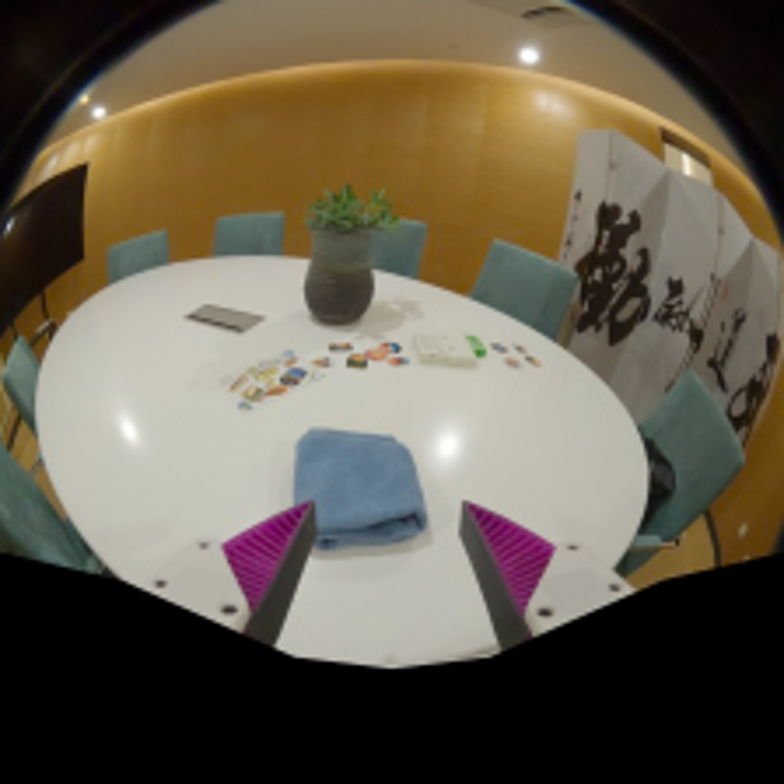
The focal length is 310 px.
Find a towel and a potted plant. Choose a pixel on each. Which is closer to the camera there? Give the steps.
Towel: pixel (365, 488), depth ≈ 39.3 cm
Potted plant: pixel (337, 285), depth ≈ 76.3 cm
Depths: 39.3 < 76.3
Closer to the camera: towel
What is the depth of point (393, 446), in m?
0.47
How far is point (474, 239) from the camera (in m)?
2.46
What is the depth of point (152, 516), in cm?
33.1
